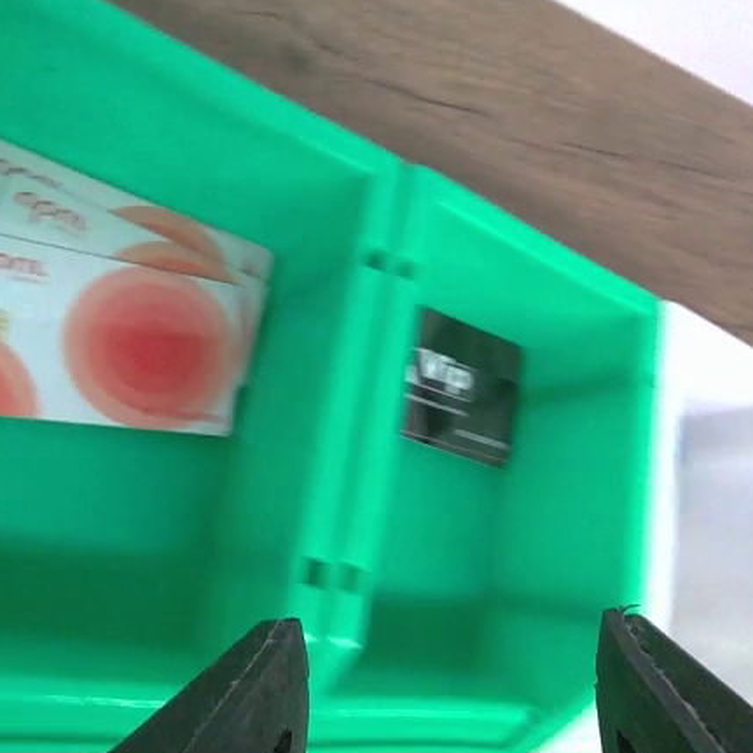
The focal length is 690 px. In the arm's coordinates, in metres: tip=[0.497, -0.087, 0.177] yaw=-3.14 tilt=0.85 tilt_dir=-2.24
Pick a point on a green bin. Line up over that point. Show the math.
Green bin: at (70, 566)
Spot straight below the gripper: (173, 592)
Gap right in the picture ≈ -0.031 m
Gap up in the picture ≈ 0.009 m
Picture right, in the arm's axes = (cos(yaw), sin(yaw)) = (cos(-3.14), sin(-3.14)) = (-1.000, -0.002)
Picture up, in the arm's axes = (-sin(yaw), cos(yaw)) = (0.002, -1.000)
Move = gap right × picture right + gap up × picture up = -0.031 × (-1.000, -0.002) + 0.009 × (0.002, -1.000) = (0.031, -0.009) m
New position = tip + move = (0.497, -0.087) + (0.031, -0.009) = (0.528, -0.096) m
Distance to move = √(0.031² + (-0.009)²) = 0.032 m
Already lined up (within 0.02 m)? 0.032 ≥ 0.02, so no
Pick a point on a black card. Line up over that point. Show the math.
Black card: at (463, 371)
Spot straight below the gripper: (173, 592)
Gap right in the picture ≈ 0.111 m
Gap up in the picture ≈ 0.088 m
Picture right, in the arm's axes = (cos(yaw), sin(yaw)) = (cos(-3.14), sin(-3.14)) = (-1.000, -0.002)
Picture up, in the arm's axes = (-sin(yaw), cos(yaw)) = (0.002, -1.000)
Move = gap right × picture right + gap up × picture up = 0.111 × (-1.000, -0.002) + 0.088 × (0.002, -1.000) = (-0.111, -0.088) m
New position = tip + move = (0.497, -0.087) + (-0.111, -0.088) = (0.386, -0.175) m
Distance to move = √((-0.111)² + (-0.088)²) = 0.142 m
Already lined up (within 0.02 m)? 0.142 ≥ 0.02, so no
